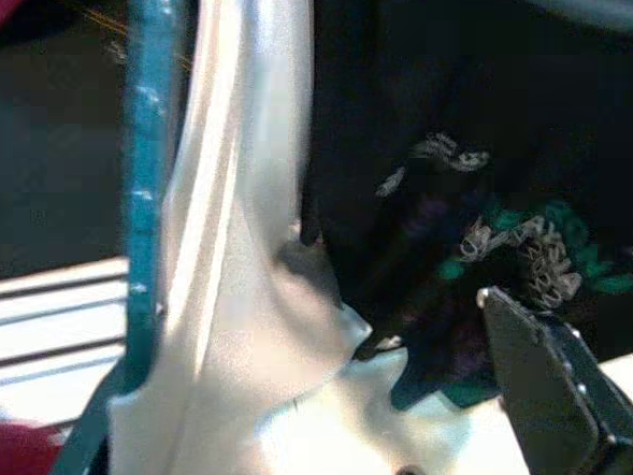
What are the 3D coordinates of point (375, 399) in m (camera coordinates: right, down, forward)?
(0.109, 0.301, 0.804)

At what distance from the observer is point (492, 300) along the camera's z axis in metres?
0.108

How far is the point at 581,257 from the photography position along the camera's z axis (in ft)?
1.165

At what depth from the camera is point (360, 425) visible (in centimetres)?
78.5

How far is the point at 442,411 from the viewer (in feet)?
2.655

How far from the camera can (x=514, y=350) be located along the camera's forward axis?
0.094m

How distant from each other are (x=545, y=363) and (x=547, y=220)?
0.312 m

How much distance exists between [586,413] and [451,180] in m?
0.299

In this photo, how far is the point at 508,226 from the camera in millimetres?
373

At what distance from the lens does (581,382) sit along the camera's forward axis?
73 millimetres

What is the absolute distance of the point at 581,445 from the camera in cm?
6.9

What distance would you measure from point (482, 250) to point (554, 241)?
0.063 meters

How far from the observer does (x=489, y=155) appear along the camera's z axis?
0.318 m

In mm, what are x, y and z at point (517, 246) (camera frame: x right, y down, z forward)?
(182, 8, 391)

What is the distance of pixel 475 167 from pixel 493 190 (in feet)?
0.105

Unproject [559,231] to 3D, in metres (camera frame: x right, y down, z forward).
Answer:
(0.200, -0.005, 0.354)
